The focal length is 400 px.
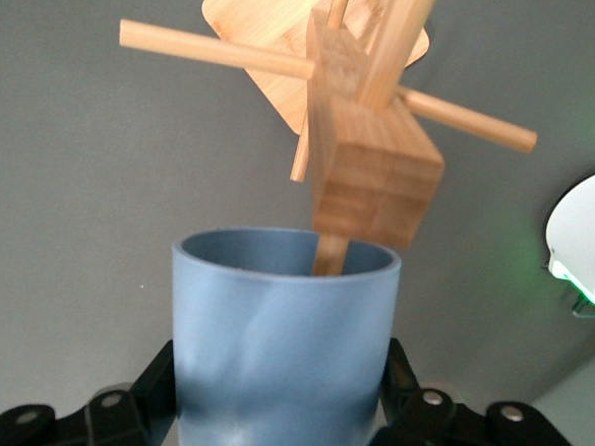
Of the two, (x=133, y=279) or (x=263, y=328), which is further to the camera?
(x=133, y=279)

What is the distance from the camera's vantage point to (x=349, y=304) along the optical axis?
3.96 inches

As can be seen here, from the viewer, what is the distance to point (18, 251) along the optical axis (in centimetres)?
52.7

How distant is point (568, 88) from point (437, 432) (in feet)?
1.44

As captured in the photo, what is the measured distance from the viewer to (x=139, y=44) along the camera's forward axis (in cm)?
16.1

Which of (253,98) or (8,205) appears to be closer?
(253,98)

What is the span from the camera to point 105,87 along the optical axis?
1.342 feet

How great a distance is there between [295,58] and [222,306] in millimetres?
135

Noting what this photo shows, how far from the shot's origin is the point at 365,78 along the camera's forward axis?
0.11 m

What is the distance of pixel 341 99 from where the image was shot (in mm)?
114

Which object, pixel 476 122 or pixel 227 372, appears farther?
pixel 476 122

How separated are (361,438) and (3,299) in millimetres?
643

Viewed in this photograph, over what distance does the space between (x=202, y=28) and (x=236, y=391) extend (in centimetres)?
36.7

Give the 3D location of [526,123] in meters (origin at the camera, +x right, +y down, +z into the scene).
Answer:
(0.250, -0.109, 0.424)

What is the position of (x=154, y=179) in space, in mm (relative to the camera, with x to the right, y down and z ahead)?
(-170, -52, 467)

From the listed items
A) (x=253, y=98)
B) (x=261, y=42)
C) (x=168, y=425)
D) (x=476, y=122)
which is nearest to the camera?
(x=168, y=425)

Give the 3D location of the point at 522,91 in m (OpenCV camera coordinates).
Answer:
(0.235, -0.137, 0.405)

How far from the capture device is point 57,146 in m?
0.45

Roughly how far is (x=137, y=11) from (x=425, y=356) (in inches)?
24.00

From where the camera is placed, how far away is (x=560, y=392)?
2.208ft

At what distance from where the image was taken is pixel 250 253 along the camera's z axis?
175 millimetres

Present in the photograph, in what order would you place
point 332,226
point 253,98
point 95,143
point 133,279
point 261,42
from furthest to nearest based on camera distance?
point 133,279 > point 95,143 > point 253,98 > point 261,42 > point 332,226

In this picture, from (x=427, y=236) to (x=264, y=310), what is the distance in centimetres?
44.6
